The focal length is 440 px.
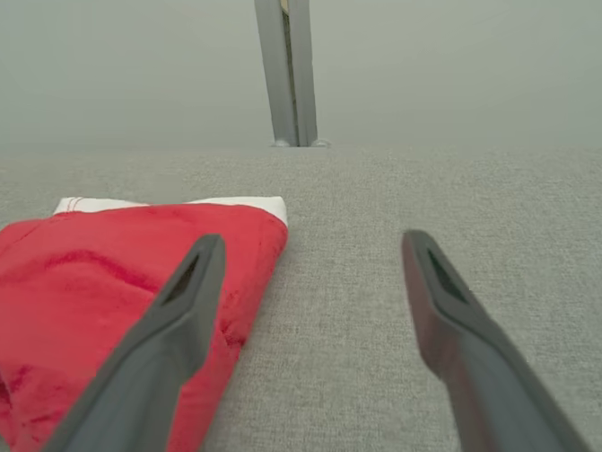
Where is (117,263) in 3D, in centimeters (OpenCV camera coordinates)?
(-9.1, 1.9, 21.9)

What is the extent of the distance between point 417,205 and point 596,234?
113 mm

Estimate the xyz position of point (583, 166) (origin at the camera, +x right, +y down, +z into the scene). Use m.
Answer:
(0.233, -0.049, 0.361)

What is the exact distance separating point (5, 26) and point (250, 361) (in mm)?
783

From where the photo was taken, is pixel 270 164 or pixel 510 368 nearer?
pixel 510 368

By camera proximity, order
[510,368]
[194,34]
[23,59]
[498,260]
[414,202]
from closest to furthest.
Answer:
[510,368] → [498,260] → [414,202] → [194,34] → [23,59]

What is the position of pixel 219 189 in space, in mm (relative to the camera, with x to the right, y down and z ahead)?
(-67, -31, 364)

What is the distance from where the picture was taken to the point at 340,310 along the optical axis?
24.4 cm

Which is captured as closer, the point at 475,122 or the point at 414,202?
the point at 414,202

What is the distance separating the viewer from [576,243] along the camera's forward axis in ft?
0.908

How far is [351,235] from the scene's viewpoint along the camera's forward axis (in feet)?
0.971

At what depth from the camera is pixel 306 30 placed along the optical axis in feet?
2.111

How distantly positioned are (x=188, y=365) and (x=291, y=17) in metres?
0.644

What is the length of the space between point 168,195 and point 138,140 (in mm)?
493

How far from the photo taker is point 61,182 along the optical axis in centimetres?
40.2

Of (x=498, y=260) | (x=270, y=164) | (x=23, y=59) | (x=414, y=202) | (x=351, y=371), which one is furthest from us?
(x=23, y=59)

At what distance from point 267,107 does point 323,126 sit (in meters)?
0.097

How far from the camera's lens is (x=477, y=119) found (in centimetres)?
68.0

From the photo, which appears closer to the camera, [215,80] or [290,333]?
[290,333]

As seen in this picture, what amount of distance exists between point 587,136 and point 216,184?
59.6 cm

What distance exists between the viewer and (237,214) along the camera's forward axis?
26.3 cm

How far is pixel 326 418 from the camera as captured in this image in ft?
0.649

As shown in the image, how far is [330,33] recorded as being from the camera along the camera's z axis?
2.101 ft
